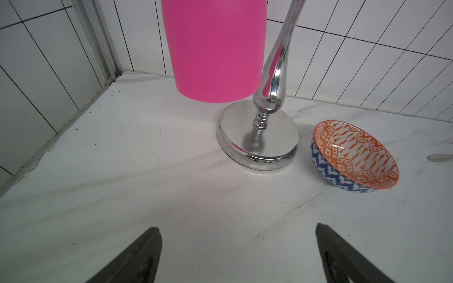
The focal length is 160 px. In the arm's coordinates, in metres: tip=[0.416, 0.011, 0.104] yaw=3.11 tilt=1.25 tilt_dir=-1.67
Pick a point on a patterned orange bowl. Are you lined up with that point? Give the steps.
Patterned orange bowl: pixel (353, 161)
Spot straight below the gripper: (218, 262)
Error right in the image ≈ 0.215 m
Error up in the image ≈ 0.132 m
Image right, in the arm's axes = (cos(yaw), sin(yaw)) = (cos(3.11), sin(3.11)) = (-1.000, 0.032)
Image up, in the arm's axes = (-sin(yaw), cos(yaw)) = (-0.032, -1.000)
Move = error right × image right + error up × image up = 0.215 × (-1.000, 0.032) + 0.132 × (-0.032, -1.000) = (-0.219, -0.125) m
Target = tip + move = (0.416, 0.011) + (-0.219, -0.125) = (0.197, -0.114) m
Distance to move = √((-0.219)² + (-0.125)²) = 0.252 m
Lined up (within 0.02 m)? 0.252 ≥ 0.02, so no
